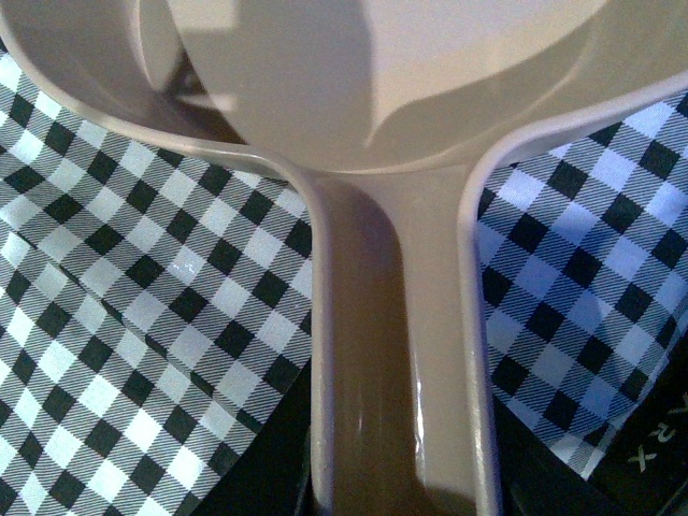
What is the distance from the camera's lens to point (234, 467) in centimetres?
6.2

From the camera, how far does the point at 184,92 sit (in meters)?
0.157

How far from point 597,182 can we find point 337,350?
107 mm

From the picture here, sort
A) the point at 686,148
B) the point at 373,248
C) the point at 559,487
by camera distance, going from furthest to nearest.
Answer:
the point at 686,148
the point at 373,248
the point at 559,487

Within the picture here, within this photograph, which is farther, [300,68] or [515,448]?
[300,68]

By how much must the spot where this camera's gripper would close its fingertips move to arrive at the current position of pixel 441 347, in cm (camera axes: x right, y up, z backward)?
(0.9, 0.6, 2.4)

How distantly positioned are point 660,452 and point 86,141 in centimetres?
23.4

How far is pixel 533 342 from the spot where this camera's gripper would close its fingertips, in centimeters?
6.1

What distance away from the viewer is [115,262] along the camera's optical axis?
0.495ft

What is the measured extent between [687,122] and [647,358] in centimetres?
7.6

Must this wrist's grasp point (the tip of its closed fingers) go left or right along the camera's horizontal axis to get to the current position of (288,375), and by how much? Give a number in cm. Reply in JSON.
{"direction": "left", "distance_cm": 2.7}

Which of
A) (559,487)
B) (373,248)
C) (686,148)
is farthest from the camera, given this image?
(686,148)

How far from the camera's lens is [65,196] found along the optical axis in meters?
0.159

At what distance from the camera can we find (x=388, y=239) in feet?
0.300

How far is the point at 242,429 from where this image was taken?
0.146m

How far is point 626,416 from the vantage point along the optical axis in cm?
14.3

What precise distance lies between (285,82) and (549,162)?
0.095m

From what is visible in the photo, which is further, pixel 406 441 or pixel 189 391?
pixel 189 391

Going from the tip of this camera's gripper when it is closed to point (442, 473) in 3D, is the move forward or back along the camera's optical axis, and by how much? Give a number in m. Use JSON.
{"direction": "back", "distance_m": 0.029}

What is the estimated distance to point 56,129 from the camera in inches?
6.51

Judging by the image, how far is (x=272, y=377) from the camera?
0.466 feet

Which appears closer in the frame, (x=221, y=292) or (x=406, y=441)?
(x=406, y=441)

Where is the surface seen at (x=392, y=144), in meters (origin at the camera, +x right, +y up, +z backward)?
(0.017, 0.041, -0.146)

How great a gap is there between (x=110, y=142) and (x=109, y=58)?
0.029m

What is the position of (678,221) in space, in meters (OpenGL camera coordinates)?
(0.105, 0.013, -0.133)

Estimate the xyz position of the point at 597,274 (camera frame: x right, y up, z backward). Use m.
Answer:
(0.080, -0.003, -0.135)

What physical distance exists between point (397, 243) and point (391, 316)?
1.6cm
